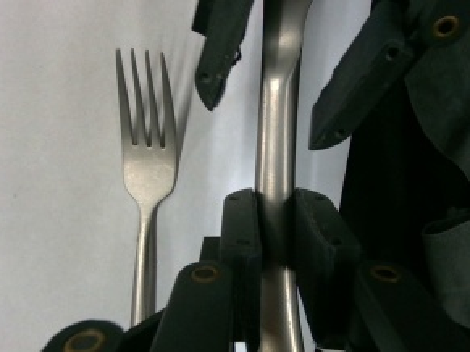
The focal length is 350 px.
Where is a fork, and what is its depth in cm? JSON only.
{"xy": [149, 146], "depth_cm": 15.5}
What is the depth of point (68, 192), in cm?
15.6
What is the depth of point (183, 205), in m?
0.159
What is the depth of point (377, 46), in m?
0.090
